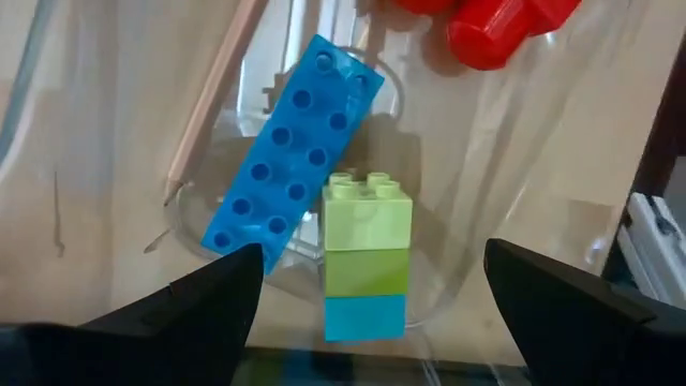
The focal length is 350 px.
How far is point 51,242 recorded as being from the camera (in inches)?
5.68

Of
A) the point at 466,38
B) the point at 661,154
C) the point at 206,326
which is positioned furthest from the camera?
the point at 661,154

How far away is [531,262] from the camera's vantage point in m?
0.084

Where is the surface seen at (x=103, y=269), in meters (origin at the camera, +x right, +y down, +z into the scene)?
(-0.105, 0.032, 0.149)

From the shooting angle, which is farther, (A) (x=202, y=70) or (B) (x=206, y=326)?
(A) (x=202, y=70)

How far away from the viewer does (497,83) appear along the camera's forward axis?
156mm

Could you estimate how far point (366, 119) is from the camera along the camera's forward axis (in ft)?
0.497

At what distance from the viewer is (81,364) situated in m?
0.041

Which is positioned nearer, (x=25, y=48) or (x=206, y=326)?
(x=206, y=326)

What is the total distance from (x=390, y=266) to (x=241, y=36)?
106 mm

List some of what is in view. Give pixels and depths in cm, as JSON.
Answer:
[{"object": "blocks", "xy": [364, 256], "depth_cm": 12.1}]

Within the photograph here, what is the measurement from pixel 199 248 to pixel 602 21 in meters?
0.209

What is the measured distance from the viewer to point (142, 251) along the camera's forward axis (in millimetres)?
150

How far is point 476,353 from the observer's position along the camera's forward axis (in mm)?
186

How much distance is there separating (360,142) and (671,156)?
6.43 inches

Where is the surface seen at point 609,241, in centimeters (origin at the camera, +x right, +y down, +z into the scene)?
(14.1, 2.4, 18.4)

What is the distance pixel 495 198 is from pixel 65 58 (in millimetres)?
191

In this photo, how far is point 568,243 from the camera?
180mm
